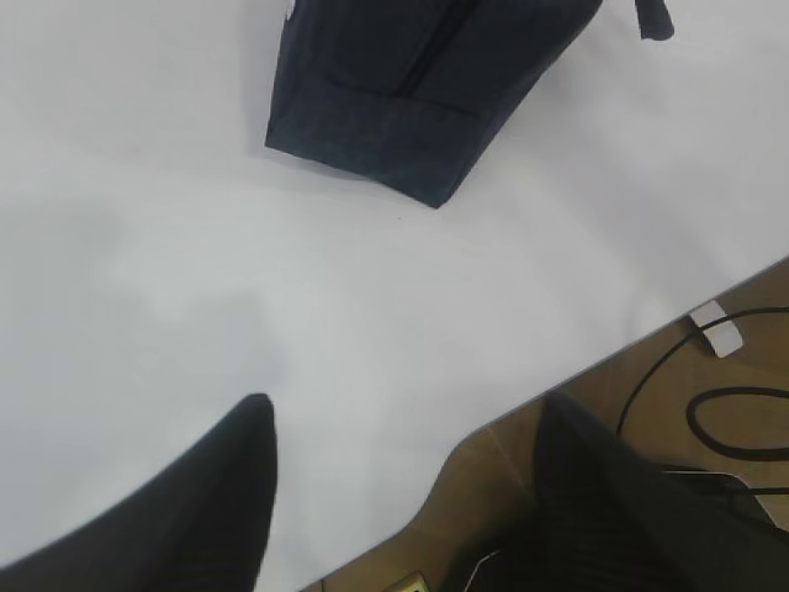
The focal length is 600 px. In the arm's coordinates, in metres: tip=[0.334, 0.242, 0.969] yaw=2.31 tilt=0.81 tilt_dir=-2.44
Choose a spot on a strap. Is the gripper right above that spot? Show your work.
Strap: at (656, 24)
Spot straight below the gripper: (385, 515)
Gap right in the picture ~ 0.144 m
Gap up in the picture ~ 0.247 m
Picture right, in the arm's axes = (cos(yaw), sin(yaw)) = (cos(2.31), sin(2.31)) = (-0.674, 0.739)
Picture up, in the arm's axes = (-sin(yaw), cos(yaw)) = (-0.739, -0.674)
Move = gap right * picture right + gap up * picture up = 0.144 * (-0.674, 0.739) + 0.247 * (-0.739, -0.674) = (-0.280, -0.060) m
Goal = tip + move = (0.334, 0.242) + (-0.280, -0.060) = (0.054, 0.182) m
Length of the move = sqrt((-0.280)**2 + (-0.060)**2) = 0.286 m
Lined up (within 0.02 m)? 0.286 >= 0.02, so no
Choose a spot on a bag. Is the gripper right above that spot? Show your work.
Bag: at (396, 91)
Spot straight below the gripper: (385, 515)
Gap right in the picture ~ 0.001 m
Gap up in the picture ~ 0.191 m
Picture right, in the arm's axes = (cos(yaw), sin(yaw)) = (cos(2.31), sin(2.31)) = (-0.674, 0.739)
Picture up, in the arm's axes = (-sin(yaw), cos(yaw)) = (-0.739, -0.674)
Move = gap right * picture right + gap up * picture up = 0.001 * (-0.674, 0.739) + 0.191 * (-0.739, -0.674) = (-0.142, -0.128) m
Goal = tip + move = (0.334, 0.242) + (-0.142, -0.128) = (0.192, 0.114) m
Length of the move = sqrt((-0.142)**2 + (-0.128)**2) = 0.191 m
Lined up (within 0.02 m)? 0.191 >= 0.02, so no
